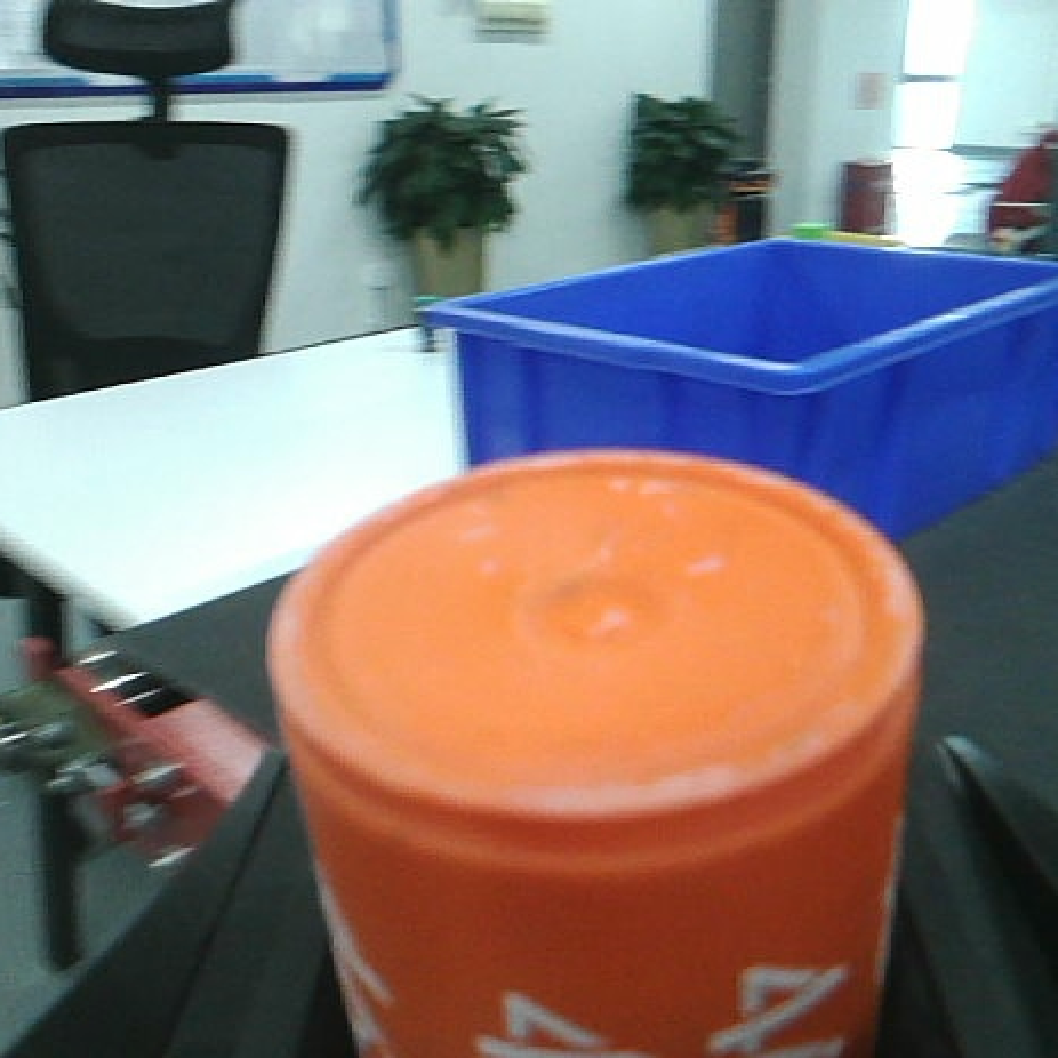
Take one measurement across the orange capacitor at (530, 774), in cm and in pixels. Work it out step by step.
True size ≈ 4.1 cm
Endpoints: (293, 774), (906, 774)
Apparent size = 906 − 293 = 613 px
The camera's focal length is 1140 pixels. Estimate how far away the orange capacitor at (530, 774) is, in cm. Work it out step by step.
Depth = focal length × true size ÷ apparent size = 1140 × 4.1 ÷ 613 = 7.6 cm
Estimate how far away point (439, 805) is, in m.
0.067
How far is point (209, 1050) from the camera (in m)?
0.075
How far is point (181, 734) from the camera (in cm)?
63.9
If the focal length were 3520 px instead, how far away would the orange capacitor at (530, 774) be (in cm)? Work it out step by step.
Depth = focal length × true size ÷ apparent size = 3520 × 4.1 ÷ 613 = 23.5 cm
